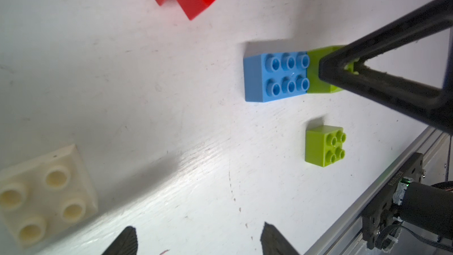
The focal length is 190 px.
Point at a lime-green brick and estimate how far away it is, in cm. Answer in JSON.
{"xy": [326, 137], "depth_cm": 18.0}
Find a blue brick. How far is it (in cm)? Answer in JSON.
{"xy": [275, 72], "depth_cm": 13.6}
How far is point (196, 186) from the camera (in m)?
0.140
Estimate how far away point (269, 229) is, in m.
0.089
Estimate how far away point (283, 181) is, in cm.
18.6
